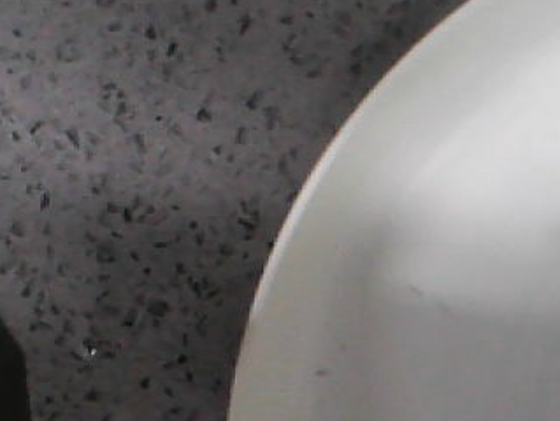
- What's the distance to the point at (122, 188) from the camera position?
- Roughly 152 millimetres from the viewpoint.
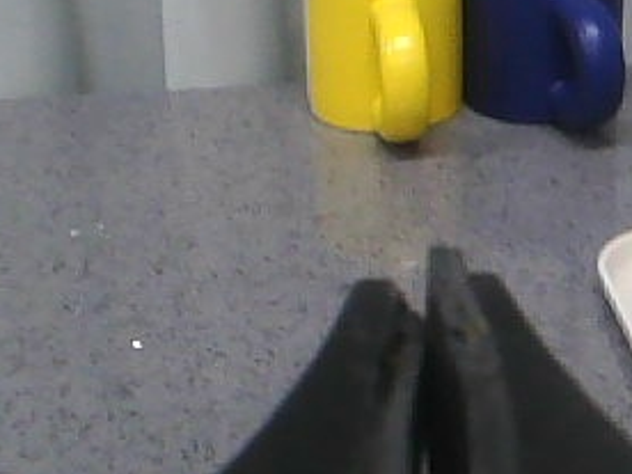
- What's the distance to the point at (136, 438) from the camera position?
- Roughly 383 millimetres from the viewpoint.
